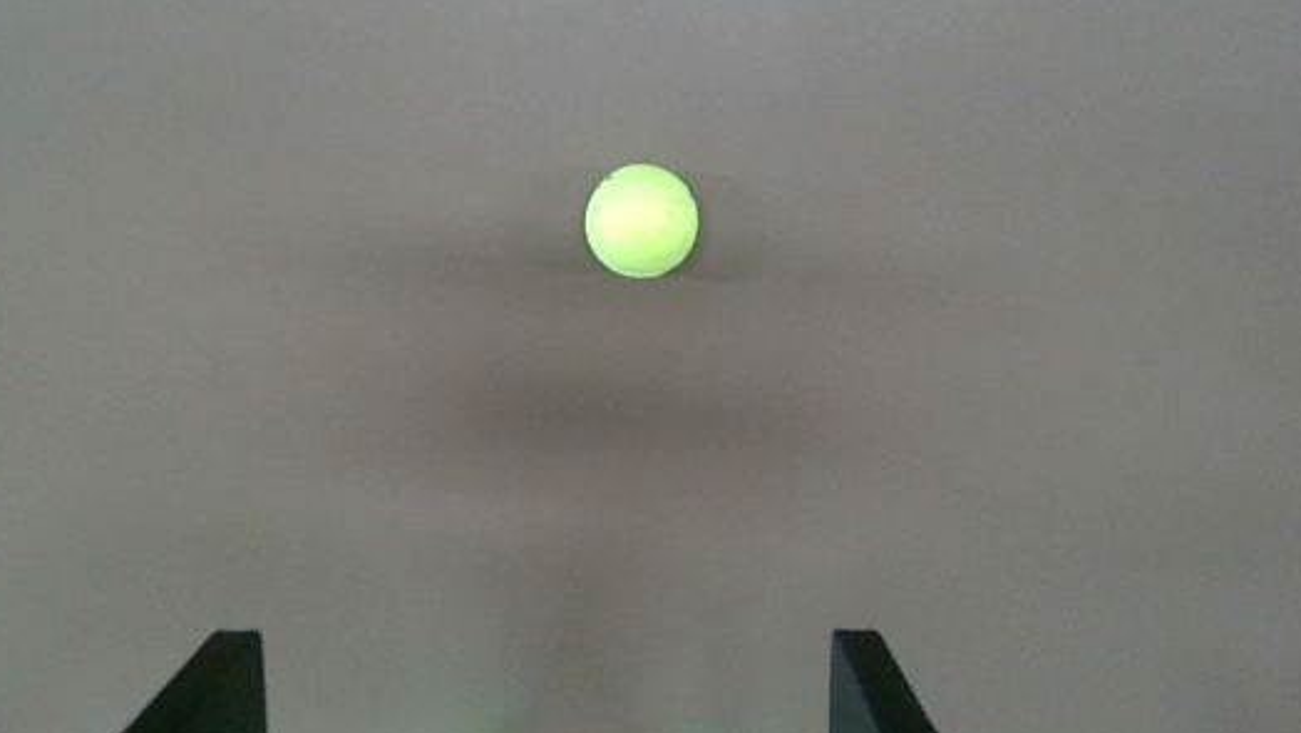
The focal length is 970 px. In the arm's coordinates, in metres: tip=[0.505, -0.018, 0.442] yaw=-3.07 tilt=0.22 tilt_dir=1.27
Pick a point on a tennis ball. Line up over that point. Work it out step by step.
Tennis ball: pixel (641, 224)
Going straight down, the gripper lands at: (646, 190)
Gap right in the image ≈ -0.003 m
Gap up in the image ≈ -0.019 m
Image right, in the arm's axes = (cos(yaw), sin(yaw)) = (cos(-3.07), sin(-3.07)) = (-0.997, -0.072)
Image up, in the arm's axes = (-sin(yaw), cos(yaw)) = (0.072, -0.997)
Move = gap right * image right + gap up * image up = -0.003 * (-0.997, -0.072) + (-0.019) * (0.072, -0.997) = (0.002, 0.019) m
Goal = tip + move = (0.505, -0.018) + (0.002, 0.019) = (0.507, 0.001) m
Length of the move = sqrt(0.002^2 + 0.019^2) = 0.019 m
Already lined up (within 0.02 m)? 0.019 < 0.02, so yes
